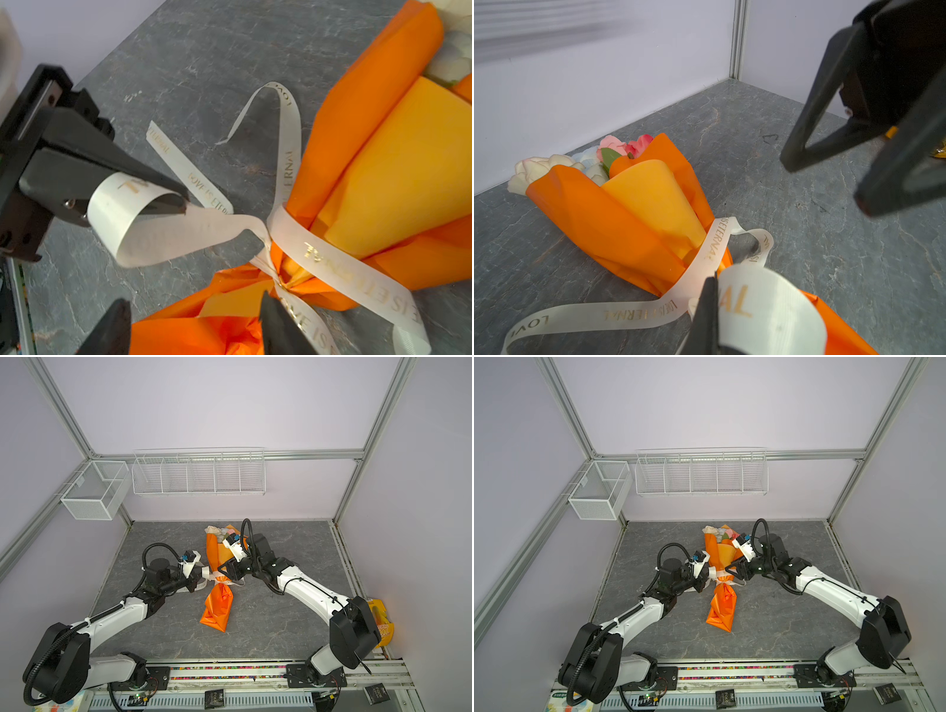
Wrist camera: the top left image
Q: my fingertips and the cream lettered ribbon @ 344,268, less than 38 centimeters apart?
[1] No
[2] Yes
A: [2] Yes
